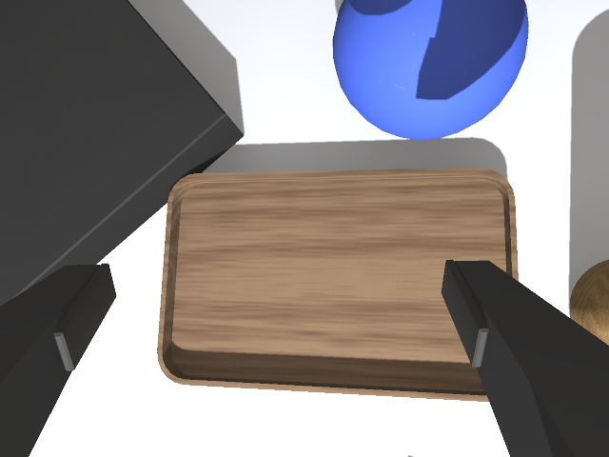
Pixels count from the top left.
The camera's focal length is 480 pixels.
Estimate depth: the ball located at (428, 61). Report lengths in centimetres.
14.5
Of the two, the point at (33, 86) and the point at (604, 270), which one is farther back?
point at (33, 86)
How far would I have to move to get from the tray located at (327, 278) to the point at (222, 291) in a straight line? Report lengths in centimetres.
4.5
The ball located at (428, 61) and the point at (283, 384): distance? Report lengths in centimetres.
12.5
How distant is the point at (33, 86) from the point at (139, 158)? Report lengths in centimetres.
6.1
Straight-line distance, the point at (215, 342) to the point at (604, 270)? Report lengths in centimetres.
14.7
